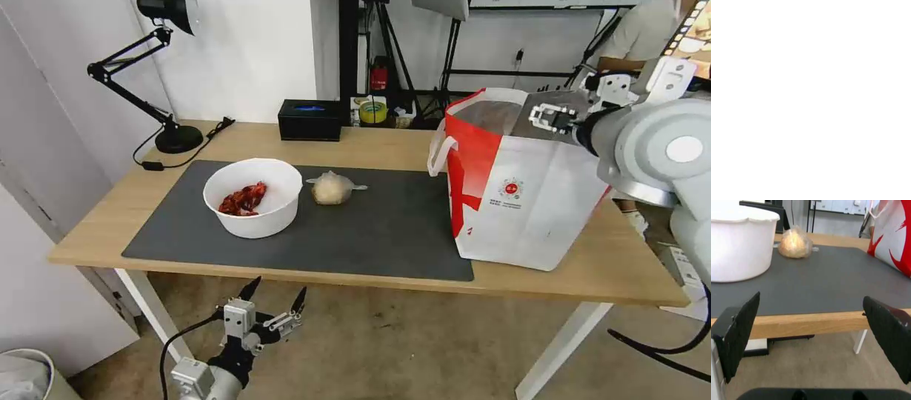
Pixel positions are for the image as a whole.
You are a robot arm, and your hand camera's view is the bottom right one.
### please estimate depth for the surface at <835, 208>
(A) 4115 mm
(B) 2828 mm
B

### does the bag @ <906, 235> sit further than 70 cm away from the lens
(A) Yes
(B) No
B

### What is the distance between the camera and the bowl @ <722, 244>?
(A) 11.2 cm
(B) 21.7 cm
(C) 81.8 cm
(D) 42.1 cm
B

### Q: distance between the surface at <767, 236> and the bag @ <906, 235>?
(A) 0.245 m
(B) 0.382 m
B

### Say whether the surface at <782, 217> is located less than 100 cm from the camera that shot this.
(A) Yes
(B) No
A

